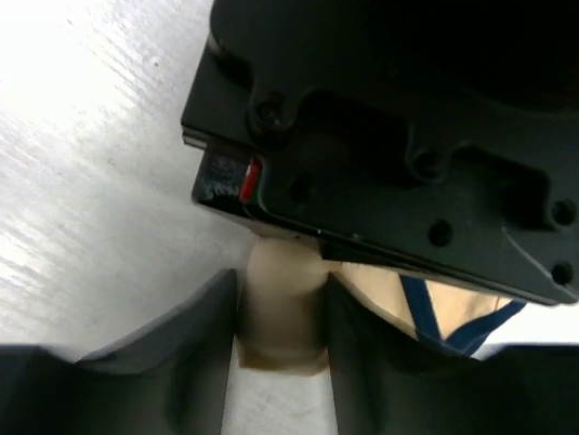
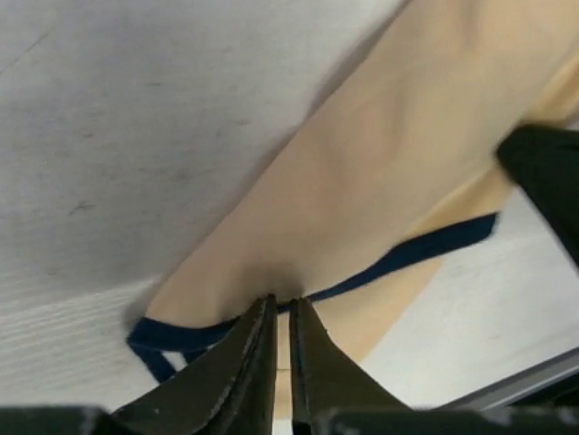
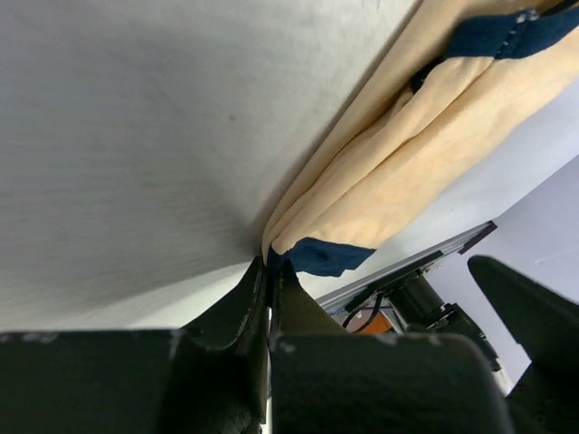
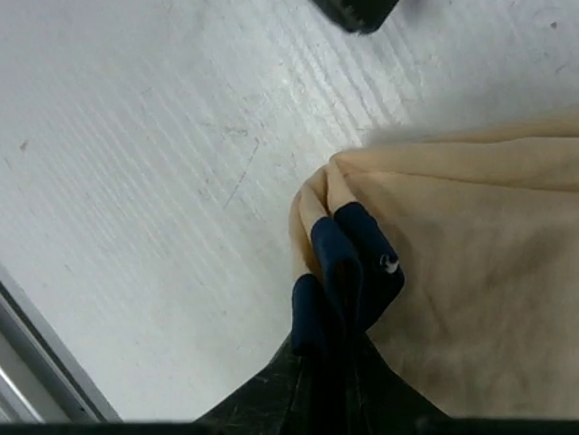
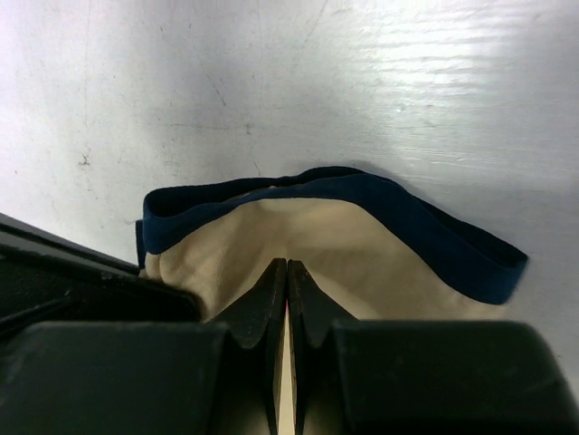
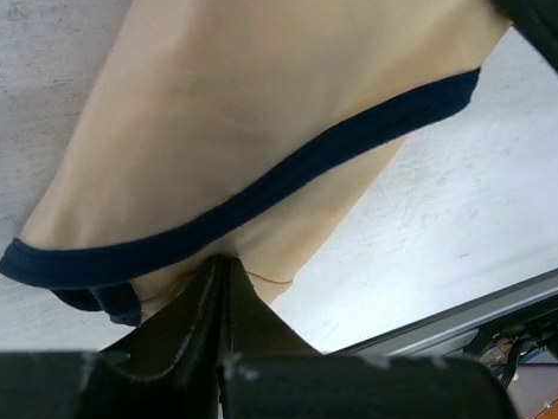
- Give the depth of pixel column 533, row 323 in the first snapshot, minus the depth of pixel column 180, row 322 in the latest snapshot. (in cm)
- 11.8cm
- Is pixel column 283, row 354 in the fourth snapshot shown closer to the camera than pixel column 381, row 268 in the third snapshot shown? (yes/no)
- yes
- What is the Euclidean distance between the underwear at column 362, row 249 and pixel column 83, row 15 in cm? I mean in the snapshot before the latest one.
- 19.2cm
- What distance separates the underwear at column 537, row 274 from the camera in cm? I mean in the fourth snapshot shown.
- 12.0cm
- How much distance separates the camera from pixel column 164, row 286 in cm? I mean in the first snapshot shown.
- 14.7cm
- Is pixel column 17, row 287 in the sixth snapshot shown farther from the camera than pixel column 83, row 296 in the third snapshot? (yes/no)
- yes
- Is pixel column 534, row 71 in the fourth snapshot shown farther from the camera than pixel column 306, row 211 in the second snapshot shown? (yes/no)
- no
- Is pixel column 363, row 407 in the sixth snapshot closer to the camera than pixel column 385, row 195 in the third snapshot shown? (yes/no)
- yes
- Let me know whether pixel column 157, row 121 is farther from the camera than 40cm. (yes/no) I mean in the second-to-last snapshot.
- no
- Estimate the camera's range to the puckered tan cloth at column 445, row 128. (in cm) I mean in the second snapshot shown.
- 15.4cm
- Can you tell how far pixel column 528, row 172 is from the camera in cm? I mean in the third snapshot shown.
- 39.5cm
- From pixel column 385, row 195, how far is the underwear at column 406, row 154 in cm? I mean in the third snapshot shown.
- 2.5cm
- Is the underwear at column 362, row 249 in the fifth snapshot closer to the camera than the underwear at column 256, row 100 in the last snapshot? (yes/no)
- no
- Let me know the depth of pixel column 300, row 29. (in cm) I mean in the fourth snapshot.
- 12.8cm
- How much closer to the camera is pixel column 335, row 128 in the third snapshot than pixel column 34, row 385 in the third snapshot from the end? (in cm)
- 11.1cm
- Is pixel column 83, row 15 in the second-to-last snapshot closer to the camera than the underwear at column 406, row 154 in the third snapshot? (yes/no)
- no
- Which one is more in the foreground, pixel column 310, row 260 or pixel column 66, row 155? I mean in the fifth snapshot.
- pixel column 310, row 260
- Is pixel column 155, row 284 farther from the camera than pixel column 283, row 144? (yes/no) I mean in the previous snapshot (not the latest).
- no
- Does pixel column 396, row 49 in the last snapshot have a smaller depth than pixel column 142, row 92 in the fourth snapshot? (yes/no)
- yes
